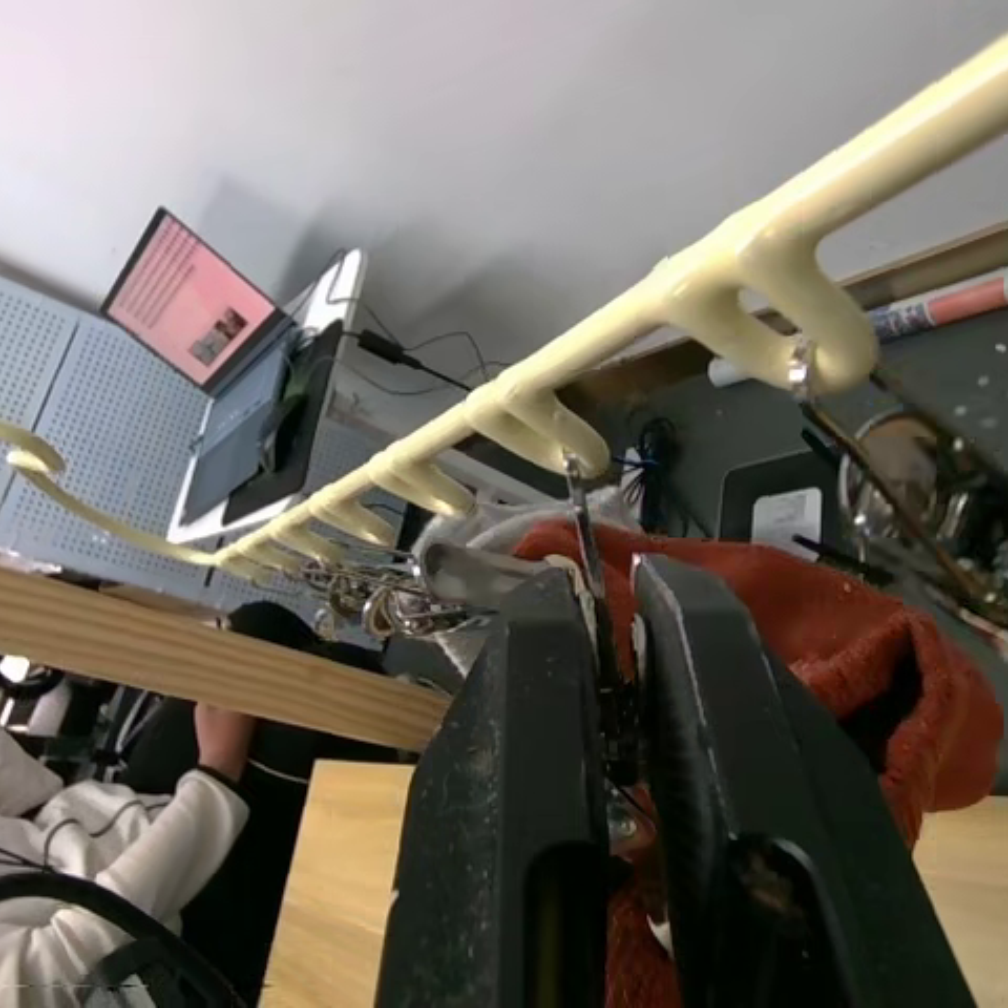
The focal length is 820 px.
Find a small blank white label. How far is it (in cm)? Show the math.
Pixel: (782, 515)
Edge pixels: (752, 523), (820, 523)
Size in the image = 820 - 752 = 68 px
True size ≈ 9.2 cm
Depth = focal length * true size / size in the image = 820 * 9.2 / 68 = 110.9 cm
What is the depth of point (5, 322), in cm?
149.8
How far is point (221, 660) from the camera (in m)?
0.509
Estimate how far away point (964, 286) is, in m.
1.043
